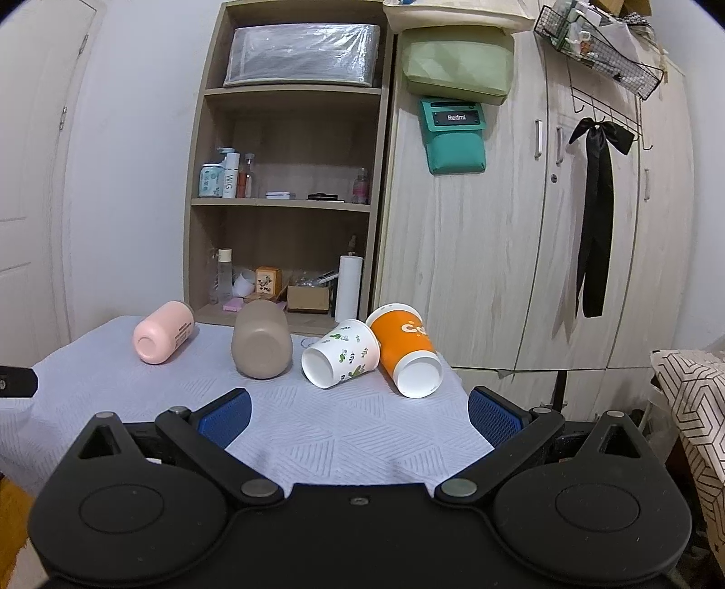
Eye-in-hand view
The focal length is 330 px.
**Question:** What's the range from the camera to the white printed paper cup near (340, 354)?
(A) 1.327 meters
(B) 0.722 meters
(C) 0.214 meters
(D) 0.393 meters
**Answer:** D

**Question:** Determine whether the pink cup near (163, 331) is positioned at a distance of less than 0.22 meters from the camera.
(A) Yes
(B) No
**Answer:** B

**Question:** Quick one: the taupe cup near (261, 346) or the spot at pixel (146, 292), which is farther out from the camera?
(A) the spot at pixel (146, 292)
(B) the taupe cup near (261, 346)
**Answer:** A

**Question:** Distance of the orange paper cup near (408, 352) from the lens?
(A) 0.184 meters
(B) 0.396 meters
**Answer:** B

**Question:** Quick one: the spot at pixel (518, 203) nearer the lens than the spot at pixel (330, 532)?
(A) No
(B) Yes
**Answer:** A

